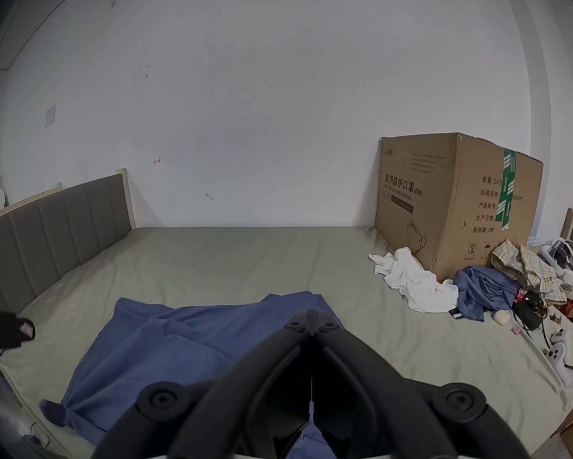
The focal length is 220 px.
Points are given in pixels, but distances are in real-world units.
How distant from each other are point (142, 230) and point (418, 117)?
5.710 ft

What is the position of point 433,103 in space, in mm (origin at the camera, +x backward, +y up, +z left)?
(-879, 719, -811)

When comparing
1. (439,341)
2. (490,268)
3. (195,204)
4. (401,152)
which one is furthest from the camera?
(195,204)

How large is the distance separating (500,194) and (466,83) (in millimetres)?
939

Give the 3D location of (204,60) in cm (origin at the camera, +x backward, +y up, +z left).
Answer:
(-88.5, 90.7, 48.0)

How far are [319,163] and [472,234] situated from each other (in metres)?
0.784

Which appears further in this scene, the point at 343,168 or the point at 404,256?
the point at 343,168

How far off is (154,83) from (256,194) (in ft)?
3.077

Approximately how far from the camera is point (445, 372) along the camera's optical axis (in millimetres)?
298

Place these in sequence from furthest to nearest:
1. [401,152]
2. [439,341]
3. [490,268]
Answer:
[401,152], [490,268], [439,341]

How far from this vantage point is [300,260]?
2.628 feet

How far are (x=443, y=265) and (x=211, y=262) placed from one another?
0.818 meters

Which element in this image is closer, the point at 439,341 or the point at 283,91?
the point at 439,341

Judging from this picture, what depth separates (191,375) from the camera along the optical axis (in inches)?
13.30

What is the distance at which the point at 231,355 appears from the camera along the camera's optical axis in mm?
395

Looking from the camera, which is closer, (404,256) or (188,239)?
(404,256)

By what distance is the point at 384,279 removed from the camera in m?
0.647

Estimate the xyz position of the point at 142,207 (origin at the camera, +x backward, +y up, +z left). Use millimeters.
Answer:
(-1193, 134, 927)

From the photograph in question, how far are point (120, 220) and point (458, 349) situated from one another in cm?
162.2

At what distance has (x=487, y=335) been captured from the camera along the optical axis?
34.4cm

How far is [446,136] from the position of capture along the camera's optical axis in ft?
1.539

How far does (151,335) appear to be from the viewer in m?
0.414

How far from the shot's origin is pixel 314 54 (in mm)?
856
